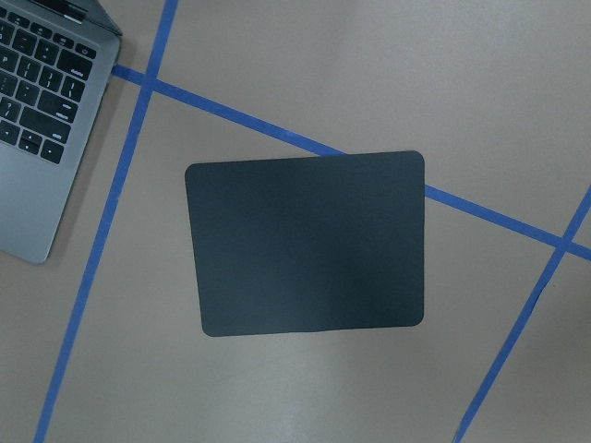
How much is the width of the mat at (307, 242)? around 8.2 inches
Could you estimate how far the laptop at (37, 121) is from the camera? around 14.0 inches
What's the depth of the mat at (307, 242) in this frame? around 15.2 inches
